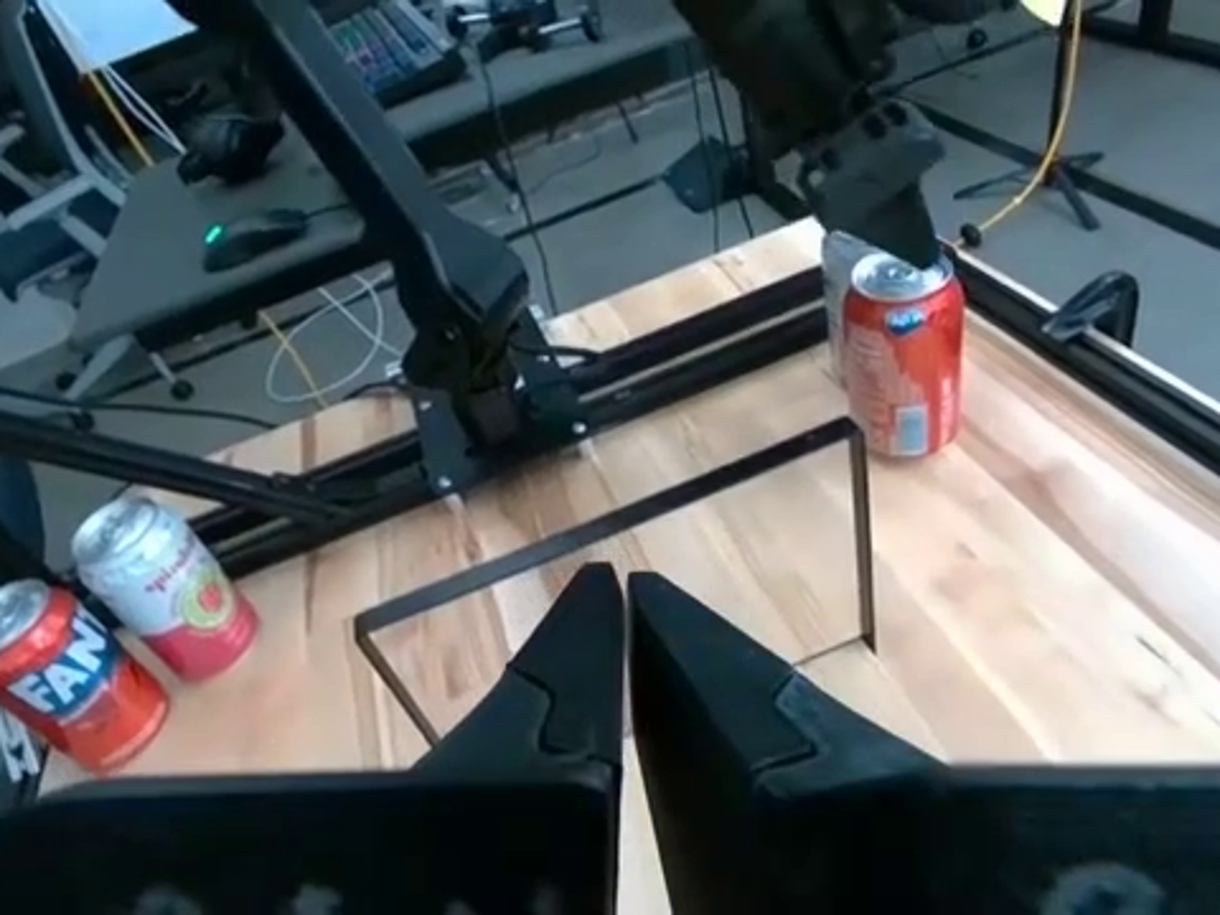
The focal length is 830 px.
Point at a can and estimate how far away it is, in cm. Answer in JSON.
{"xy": [52, 669], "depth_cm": 46.1}
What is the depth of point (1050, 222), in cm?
215.9
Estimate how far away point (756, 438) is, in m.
0.584
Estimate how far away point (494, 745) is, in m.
0.061
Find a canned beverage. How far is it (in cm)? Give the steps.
Location: (906, 301)
Opposite edges: (845, 354), (959, 354)
Size in the image = 959 - 845 = 114 px
True size ≈ 6.3 cm
Depth = focal length · true size / size in the image = 830 · 6.3 / 114 = 45.9 cm
